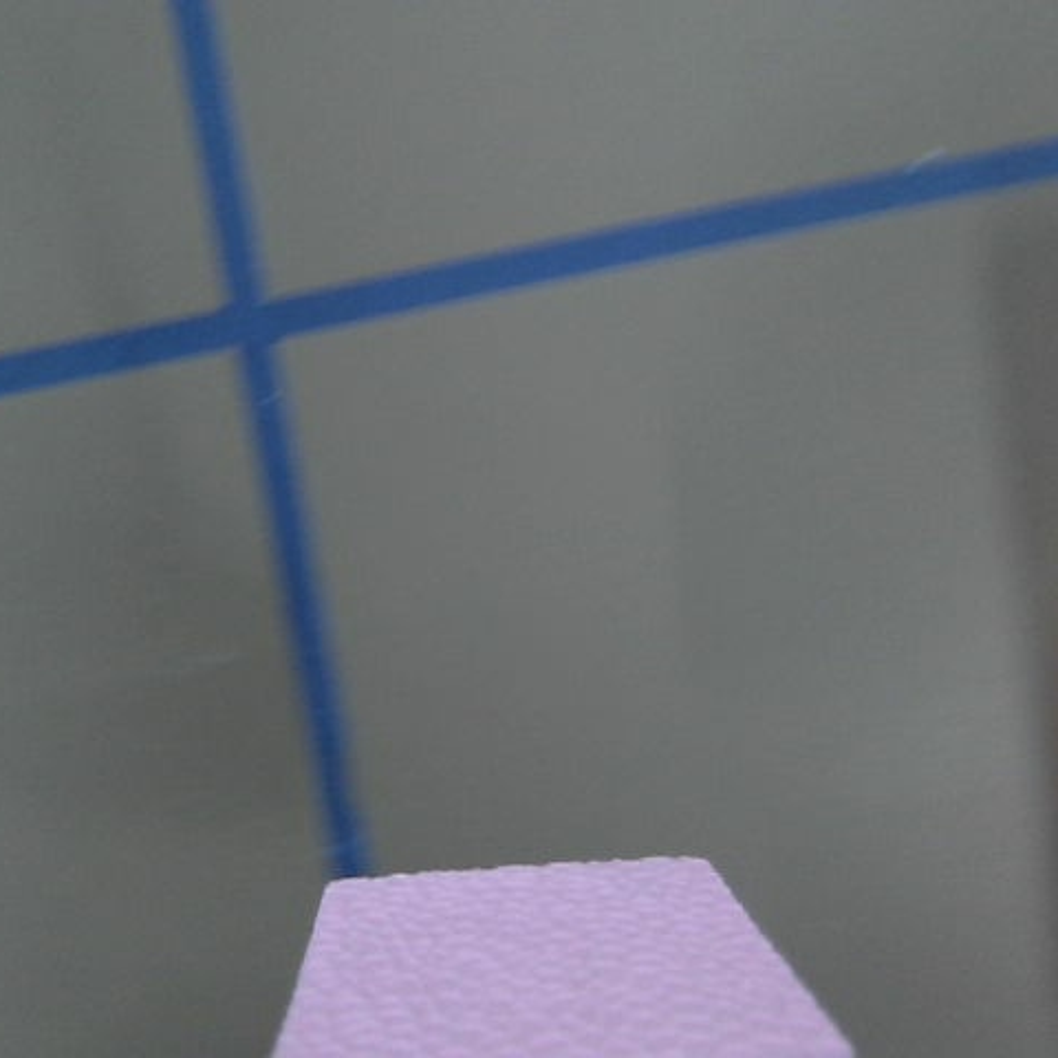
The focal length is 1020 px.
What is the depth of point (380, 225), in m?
0.262
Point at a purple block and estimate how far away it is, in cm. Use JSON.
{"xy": [563, 959], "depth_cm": 11.7}
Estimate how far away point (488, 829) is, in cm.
27.4
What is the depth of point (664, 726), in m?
0.274
